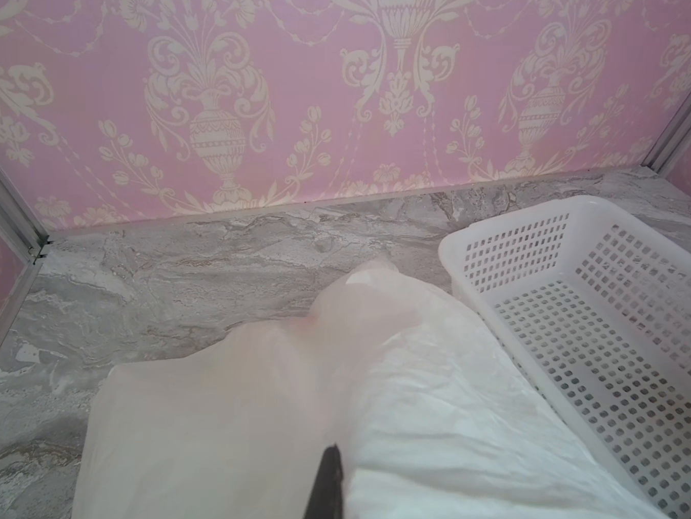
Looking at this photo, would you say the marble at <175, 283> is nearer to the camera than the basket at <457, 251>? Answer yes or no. No.
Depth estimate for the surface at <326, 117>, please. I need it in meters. About 0.546 m.
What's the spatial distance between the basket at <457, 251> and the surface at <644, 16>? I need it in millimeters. About 503 mm.
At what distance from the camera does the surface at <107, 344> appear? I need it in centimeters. About 41.7 cm.
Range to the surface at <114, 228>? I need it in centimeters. About 55.9 cm.
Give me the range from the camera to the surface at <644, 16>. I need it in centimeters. About 54.6 cm.
